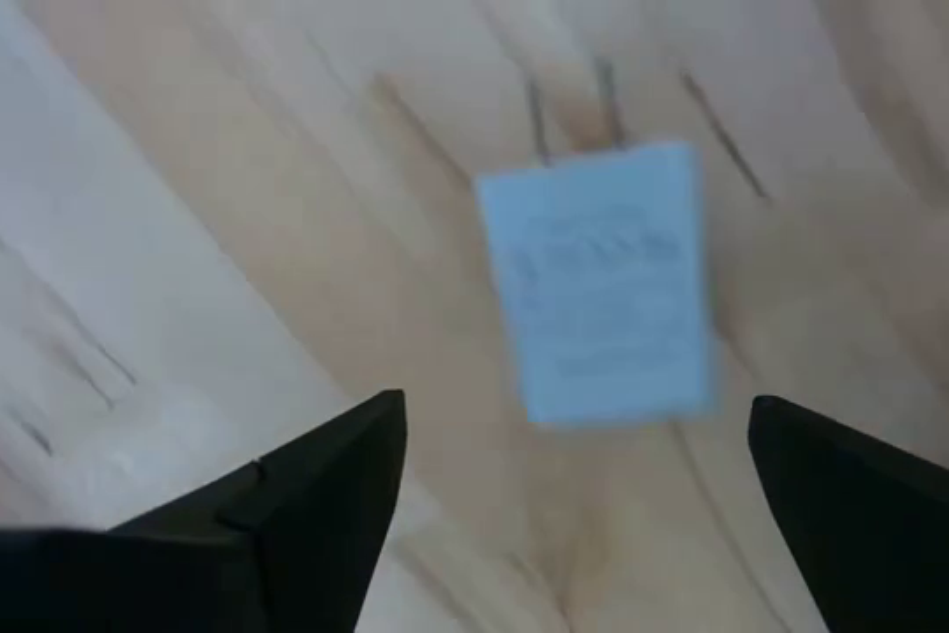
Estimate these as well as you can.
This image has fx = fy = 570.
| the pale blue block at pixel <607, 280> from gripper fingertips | 2.8 cm. |
